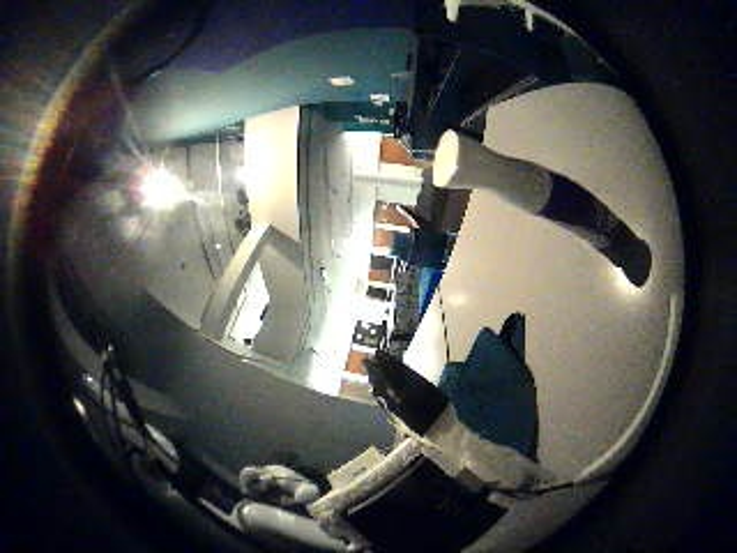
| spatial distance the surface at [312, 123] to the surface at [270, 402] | 17 ft |
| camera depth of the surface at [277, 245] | 13 ft |
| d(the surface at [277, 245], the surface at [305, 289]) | 4 ft |
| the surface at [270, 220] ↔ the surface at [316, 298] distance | 8 ft |
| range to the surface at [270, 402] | 6 ft |
